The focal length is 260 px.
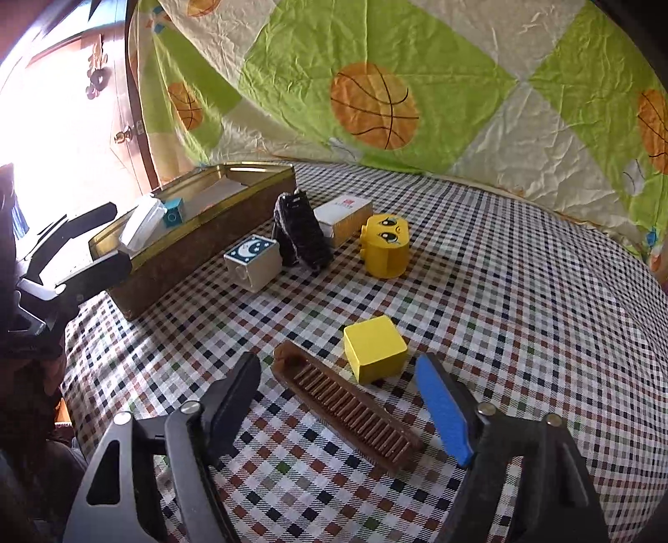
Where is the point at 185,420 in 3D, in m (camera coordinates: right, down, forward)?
(-0.046, 0.040, 0.060)

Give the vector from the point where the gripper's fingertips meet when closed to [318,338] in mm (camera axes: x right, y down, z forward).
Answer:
(-14, -2, 43)

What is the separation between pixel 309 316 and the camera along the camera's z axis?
18.7 cm

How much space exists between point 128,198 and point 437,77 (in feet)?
4.02

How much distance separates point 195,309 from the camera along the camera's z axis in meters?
0.19

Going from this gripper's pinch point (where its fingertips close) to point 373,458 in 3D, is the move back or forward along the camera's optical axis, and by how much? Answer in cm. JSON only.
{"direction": "back", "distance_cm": 2.7}

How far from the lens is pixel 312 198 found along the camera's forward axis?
352mm

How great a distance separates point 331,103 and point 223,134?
309mm

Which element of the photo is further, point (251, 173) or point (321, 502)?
point (251, 173)

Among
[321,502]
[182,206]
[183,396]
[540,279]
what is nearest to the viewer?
[321,502]

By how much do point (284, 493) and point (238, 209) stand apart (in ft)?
0.88

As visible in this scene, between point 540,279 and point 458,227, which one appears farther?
point 458,227

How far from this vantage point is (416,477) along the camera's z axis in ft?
0.33

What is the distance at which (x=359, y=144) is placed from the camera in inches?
15.76

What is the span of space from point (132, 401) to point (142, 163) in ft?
2.96

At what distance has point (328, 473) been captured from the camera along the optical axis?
0.11m

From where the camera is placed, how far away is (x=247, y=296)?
0.676 feet

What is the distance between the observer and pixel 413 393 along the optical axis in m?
0.14

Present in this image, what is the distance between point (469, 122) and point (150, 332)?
47.5cm

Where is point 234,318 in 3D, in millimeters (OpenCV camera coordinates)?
(-80, 24, 188)

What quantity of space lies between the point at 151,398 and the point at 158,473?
56mm

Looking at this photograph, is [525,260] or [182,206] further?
[182,206]

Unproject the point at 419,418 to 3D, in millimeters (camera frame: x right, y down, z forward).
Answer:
(46, 73, 125)

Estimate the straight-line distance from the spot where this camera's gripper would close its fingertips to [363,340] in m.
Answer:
0.02

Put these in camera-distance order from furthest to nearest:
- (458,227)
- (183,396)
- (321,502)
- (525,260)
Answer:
(458,227) → (525,260) → (183,396) → (321,502)

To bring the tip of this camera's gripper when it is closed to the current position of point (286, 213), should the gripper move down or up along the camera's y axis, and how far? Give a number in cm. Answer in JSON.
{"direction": "up", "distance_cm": 9.7}

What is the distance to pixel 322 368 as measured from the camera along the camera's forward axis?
0.451ft
